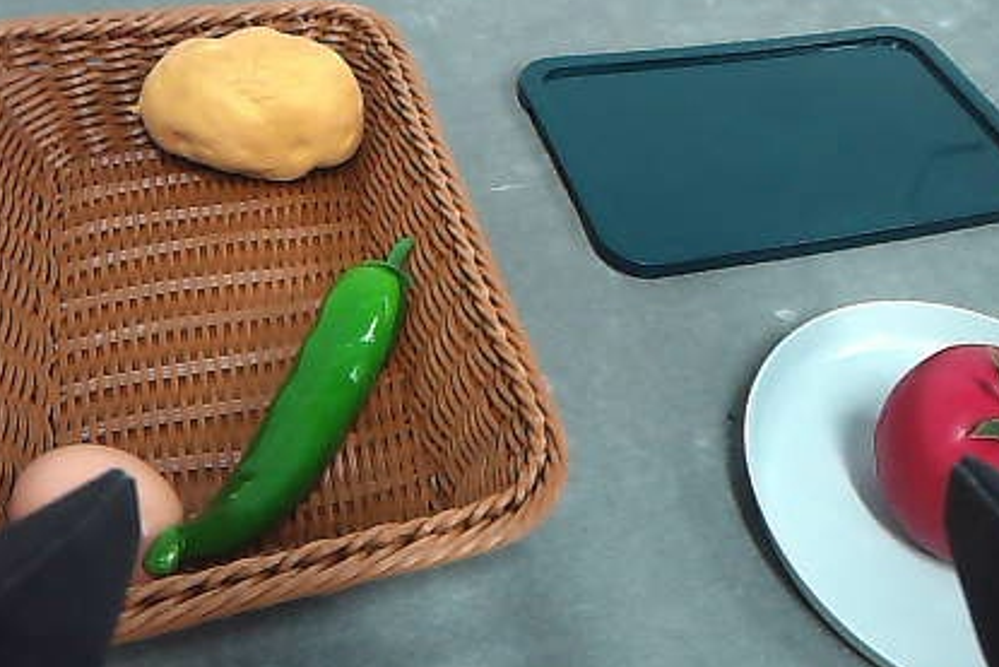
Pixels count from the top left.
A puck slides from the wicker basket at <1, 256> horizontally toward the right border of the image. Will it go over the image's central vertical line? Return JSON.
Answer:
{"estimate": "yes"}
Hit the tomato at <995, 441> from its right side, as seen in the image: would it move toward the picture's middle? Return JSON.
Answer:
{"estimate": "yes"}
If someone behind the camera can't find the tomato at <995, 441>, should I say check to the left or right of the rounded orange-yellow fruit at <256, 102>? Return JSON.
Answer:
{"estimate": "right"}
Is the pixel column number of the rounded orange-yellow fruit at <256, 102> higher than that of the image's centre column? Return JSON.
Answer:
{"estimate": "no"}
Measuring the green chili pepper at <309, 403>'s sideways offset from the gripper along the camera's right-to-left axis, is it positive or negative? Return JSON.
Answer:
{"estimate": "positive"}
